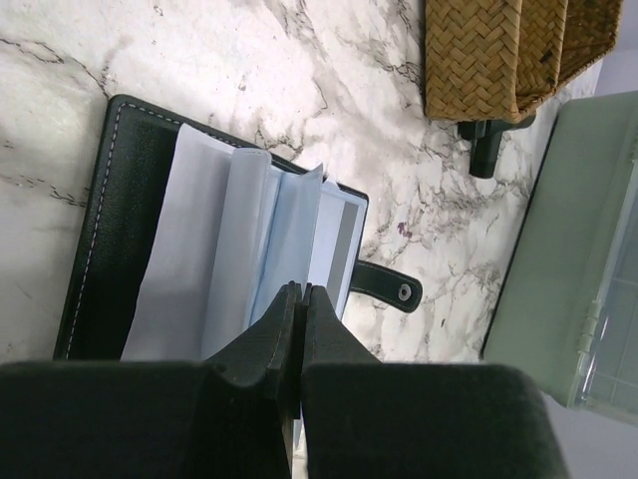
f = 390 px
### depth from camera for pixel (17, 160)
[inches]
Estimated at 4.5 inches.

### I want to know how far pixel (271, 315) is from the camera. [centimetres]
I'd estimate 10.7 centimetres.

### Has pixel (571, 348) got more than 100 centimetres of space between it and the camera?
No.

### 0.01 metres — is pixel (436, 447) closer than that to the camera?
No.

